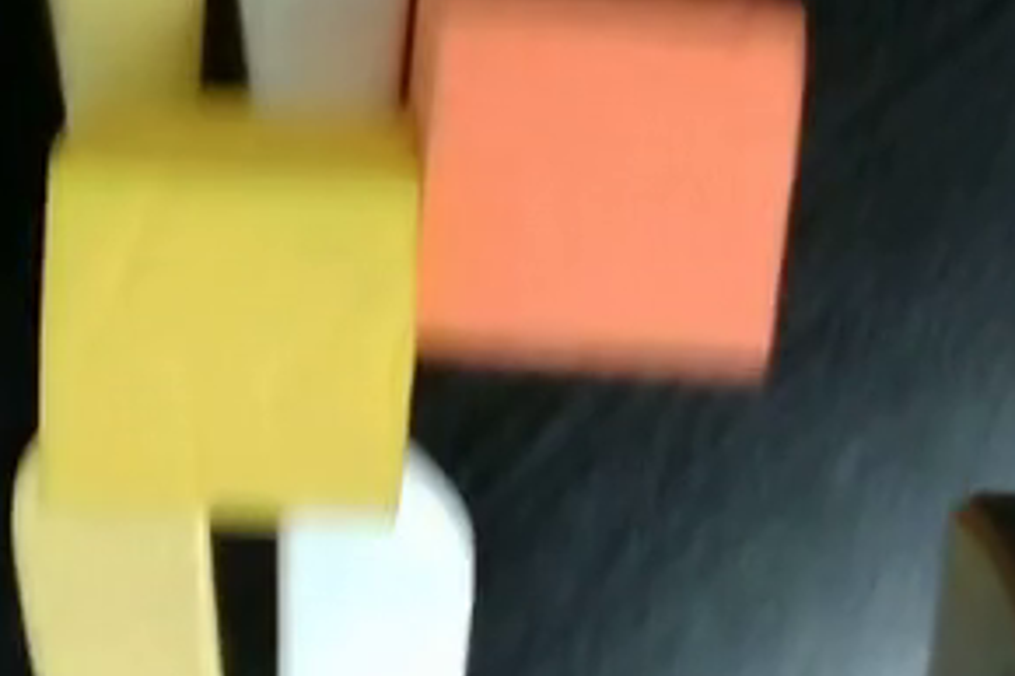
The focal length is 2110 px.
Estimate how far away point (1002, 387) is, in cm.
24.7
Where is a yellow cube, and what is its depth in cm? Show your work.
Pixel: (232, 246)
Opposite edges: (43, 306), (413, 316)
Span in the image = √((413 − 43)² + (316 − 306)²) = 370 px
Physical span ≈ 3.7 cm
Depth = focal length × physical span ÷ span in the image = 2110 × 3.7 ÷ 370 = 21.1 cm
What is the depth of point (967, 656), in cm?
10.7
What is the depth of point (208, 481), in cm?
21.1
